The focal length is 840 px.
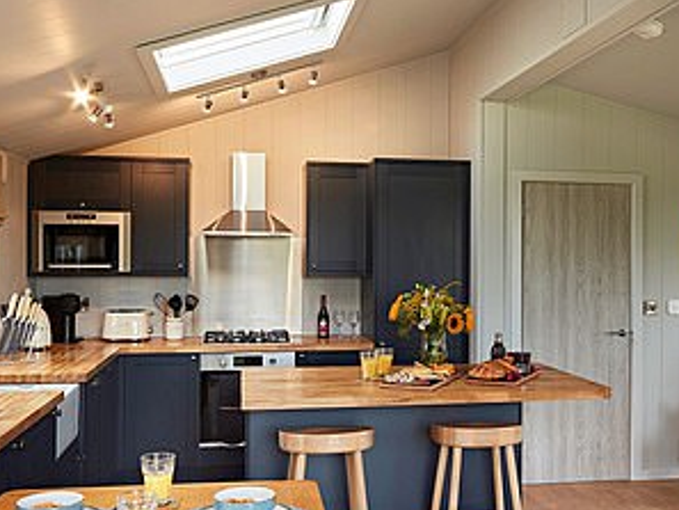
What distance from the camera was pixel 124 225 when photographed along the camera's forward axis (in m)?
5.63

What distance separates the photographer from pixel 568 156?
5517mm

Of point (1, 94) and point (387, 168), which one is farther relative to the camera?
point (387, 168)

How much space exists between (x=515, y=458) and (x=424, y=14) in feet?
8.69

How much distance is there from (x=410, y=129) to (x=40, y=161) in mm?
2508

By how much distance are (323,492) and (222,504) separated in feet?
5.00

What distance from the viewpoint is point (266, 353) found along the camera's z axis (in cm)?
533

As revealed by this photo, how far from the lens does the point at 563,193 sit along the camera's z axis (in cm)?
551

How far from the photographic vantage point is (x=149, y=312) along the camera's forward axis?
18.9 ft

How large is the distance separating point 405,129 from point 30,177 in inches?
100

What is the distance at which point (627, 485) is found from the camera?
5.31 meters

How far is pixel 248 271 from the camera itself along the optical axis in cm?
604

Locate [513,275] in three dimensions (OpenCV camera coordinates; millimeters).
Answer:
(1111, 132, 5272)

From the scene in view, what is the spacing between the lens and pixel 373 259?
17.8 feet

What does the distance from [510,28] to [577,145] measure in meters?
1.28

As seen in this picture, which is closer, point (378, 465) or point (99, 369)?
point (378, 465)

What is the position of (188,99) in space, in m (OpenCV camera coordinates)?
(-0.89, -0.93, 5.18)

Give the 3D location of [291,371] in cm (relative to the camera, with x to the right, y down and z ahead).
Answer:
(-22, 56, 402)

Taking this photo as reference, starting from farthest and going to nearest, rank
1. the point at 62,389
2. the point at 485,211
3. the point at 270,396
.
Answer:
the point at 485,211, the point at 62,389, the point at 270,396

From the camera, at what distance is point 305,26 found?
4935 millimetres

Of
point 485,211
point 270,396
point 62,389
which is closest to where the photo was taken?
point 270,396

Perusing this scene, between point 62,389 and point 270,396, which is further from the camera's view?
point 62,389

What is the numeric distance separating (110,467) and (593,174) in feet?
11.8
